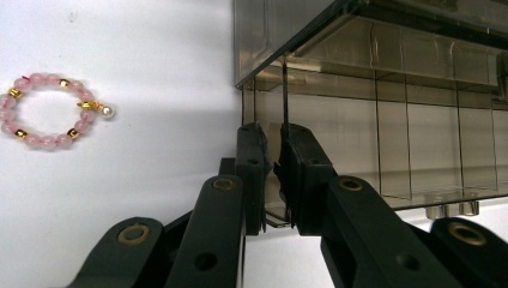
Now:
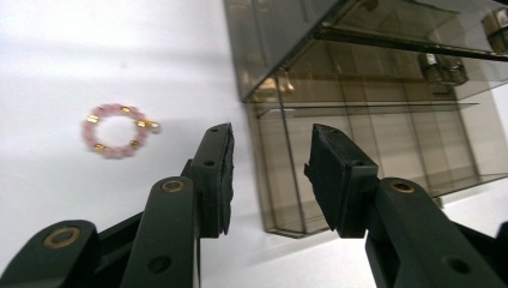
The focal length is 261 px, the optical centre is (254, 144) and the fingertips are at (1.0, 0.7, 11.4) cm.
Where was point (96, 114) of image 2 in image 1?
[21, 87]
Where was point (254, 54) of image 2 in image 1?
[255, 30]
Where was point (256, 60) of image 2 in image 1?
[258, 36]
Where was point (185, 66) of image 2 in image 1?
[163, 29]
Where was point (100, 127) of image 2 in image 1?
[24, 106]
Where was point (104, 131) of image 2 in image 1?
[31, 111]
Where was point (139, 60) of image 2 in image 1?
[97, 13]
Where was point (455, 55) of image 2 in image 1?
out of view
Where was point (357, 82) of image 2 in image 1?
[397, 78]
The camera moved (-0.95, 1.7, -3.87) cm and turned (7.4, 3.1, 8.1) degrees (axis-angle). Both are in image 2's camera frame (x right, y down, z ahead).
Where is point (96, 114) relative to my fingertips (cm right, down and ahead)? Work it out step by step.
In image 1: (21, 87)
Lens distortion: small
Corrected for the turn = (21, 87) rotated by (-7.4, -3.1, -8.1) degrees = (-6, 155)
Shift in x = -6 - 96 = -102 px
Pixels from centre = -6 - 254 = -260 px
Depth = (focal length * move right - pixels from centre * move ahead) / shift = (261 * (-0.95) - (-260) * (-3.87)) / (-102) = (-247.95 - 1006.2) / (-102) = -1254.15 / (-102) = 12.3 cm
Right of the camera = (x - centre x) * depth / focal length = (96 - 254) * 12.3 / 261 = -7.4 cm
Down from the camera = (y - centre y) * depth / focal length = (114 - 144) * 12.3 / 261 = -1.4 cm
From the fingertips = (right, down, depth) - fingertips = (-7.4, -1.4, 12.3) - (1.0, 0.7, 11.4) = (-8.4, -2.1, 0.9) cm
Between the fingers? no
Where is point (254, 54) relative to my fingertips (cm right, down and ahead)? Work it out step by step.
In image 1: (255, 30)
Lens distortion: small
Corrected for the turn = (255, 30) rotated by (-7.4, -3.1, -8.1) degrees = (228, 70)
Shift in x = 228 - 254 = -26 px
Pixels from centre = 228 - 254 = -26 px
Depth = (focal length * move right - pixels from centre * move ahead) / shift = (261 * (-0.95) - (-26) * (-3.87)) / (-26) = (-247.95 - 100.62) / (-26) = -348.57 / (-26) = 13.4 cm
Right of the camera = (x - centre x) * depth / focal length = (254 - 254) * 13.4 / 261 = 0.0 cm
Down from the camera = (y - centre y) * depth / focal length = (54 - 144) * 13.4 / 261 = -4.6 cm
From the fingertips = (right, down, depth) - fingertips = (0.0, -4.6, 13.4) - (1.0, 0.7, 11.4) = (-1.0, -5.3, 2.0) cm
Between the fingers? no
